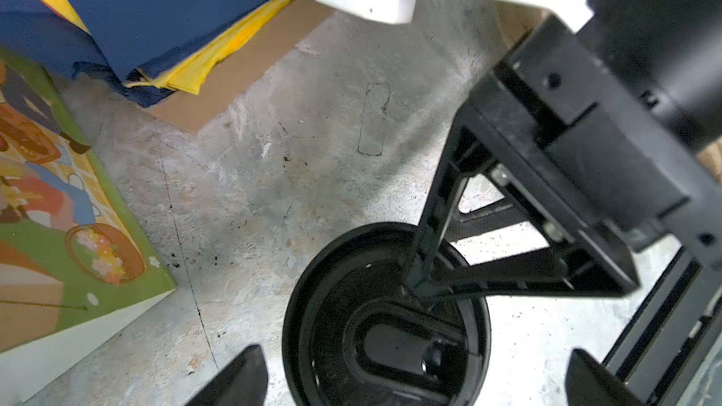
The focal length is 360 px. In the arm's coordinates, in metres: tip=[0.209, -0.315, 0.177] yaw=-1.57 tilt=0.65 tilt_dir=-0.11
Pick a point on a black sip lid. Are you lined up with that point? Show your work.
Black sip lid: pixel (387, 343)
Spot straight below the gripper: (401, 321)
Error right in the picture ≈ -0.005 m
Error up in the picture ≈ -0.007 m
Picture right, in the arm's axes = (cos(yaw), sin(yaw)) = (cos(-1.57), sin(-1.57)) = (0.001, -1.000)
Picture up, in the arm's axes = (-sin(yaw), cos(yaw)) = (1.000, 0.001)
Move = error right * picture right + error up * picture up = -0.005 * (0.001, -1.000) + (-0.007) * (1.000, 0.001) = (-0.007, 0.005) m
New position = tip + move = (0.209, -0.315) + (-0.007, 0.005) = (0.202, -0.310) m
Length of the move = sqrt((-0.007)^2 + 0.005^2) = 0.009 m
Lined up (within 0.02 m)? 0.009 < 0.02, so yes
